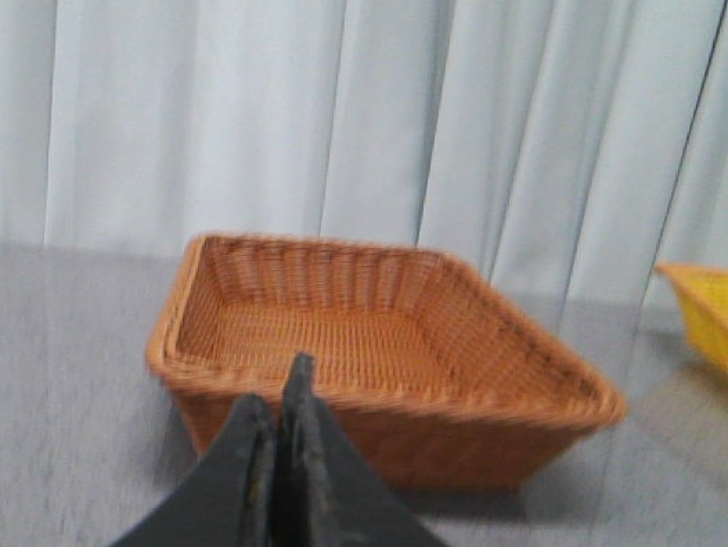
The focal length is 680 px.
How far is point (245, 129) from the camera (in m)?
0.757
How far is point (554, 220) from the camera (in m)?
0.804
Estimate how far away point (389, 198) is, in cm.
78.2
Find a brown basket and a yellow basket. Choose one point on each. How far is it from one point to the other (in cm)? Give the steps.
Brown basket: at (461, 366), depth ≈ 48.8 cm
Yellow basket: at (707, 335), depth ≈ 58.8 cm
Offset across the image ≈ 23.7 cm
Depth offset = 58.8 − 48.8 = 10.0 cm
Straight-line distance = √(offset across the image² + depth offset²) = √(23.7² + 10.0²) = 25.7 cm
